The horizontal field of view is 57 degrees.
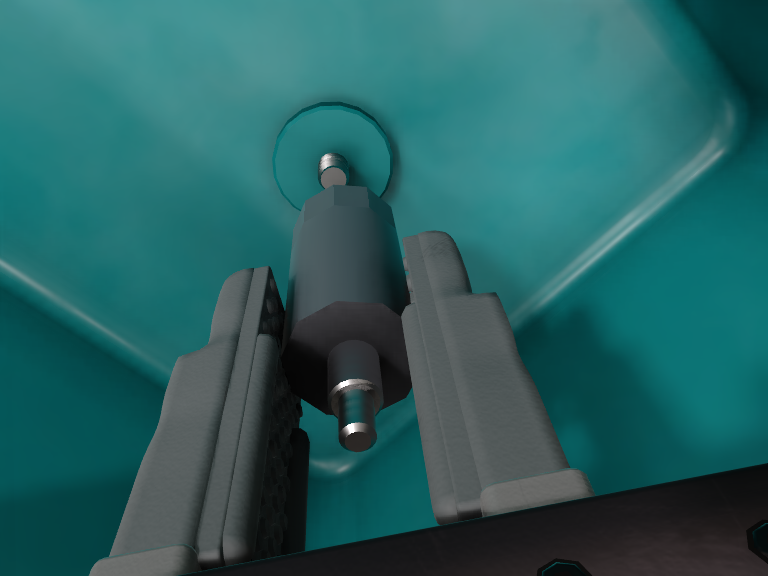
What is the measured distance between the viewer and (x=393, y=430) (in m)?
0.292

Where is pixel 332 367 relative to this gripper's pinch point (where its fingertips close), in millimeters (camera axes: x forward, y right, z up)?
(-24, -2, -11)

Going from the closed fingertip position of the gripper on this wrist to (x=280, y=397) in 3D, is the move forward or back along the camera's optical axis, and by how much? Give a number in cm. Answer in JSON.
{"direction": "back", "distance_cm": 2.3}

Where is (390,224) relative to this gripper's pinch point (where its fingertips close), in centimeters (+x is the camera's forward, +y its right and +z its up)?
(2.0, 0.9, 2.0)

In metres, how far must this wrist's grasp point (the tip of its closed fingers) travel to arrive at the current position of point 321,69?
0.100

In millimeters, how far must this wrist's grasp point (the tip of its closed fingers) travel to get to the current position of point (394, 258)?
14

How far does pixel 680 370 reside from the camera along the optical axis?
207mm

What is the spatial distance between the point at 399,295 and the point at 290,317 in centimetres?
2.2

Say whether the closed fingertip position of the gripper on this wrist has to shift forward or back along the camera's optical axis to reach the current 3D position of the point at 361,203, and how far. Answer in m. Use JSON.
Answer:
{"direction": "forward", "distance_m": 0.019}

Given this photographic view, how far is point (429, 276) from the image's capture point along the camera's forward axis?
0.128 metres

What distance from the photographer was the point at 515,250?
0.846ft

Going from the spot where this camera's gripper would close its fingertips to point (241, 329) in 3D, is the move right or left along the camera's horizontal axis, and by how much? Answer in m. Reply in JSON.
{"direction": "left", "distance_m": 0.018}

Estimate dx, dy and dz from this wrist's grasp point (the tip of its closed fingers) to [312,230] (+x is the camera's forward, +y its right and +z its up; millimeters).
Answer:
(10, -9, 17)

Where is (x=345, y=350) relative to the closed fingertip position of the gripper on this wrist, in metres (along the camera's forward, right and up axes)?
(-0.022, 0.000, -0.008)

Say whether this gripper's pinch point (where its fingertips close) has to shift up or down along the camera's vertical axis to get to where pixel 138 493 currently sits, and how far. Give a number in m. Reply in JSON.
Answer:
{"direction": "down", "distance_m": 0.023}

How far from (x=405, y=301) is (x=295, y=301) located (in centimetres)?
2.2

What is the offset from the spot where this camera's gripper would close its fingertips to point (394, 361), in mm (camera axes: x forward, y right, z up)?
(-17, 9, -10)

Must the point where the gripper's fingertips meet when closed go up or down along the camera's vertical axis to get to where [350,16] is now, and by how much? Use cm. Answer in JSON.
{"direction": "up", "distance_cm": 8.7}

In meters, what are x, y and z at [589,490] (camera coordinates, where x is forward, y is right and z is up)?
(0.077, 0.023, -0.022)

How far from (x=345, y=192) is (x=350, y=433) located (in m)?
0.079
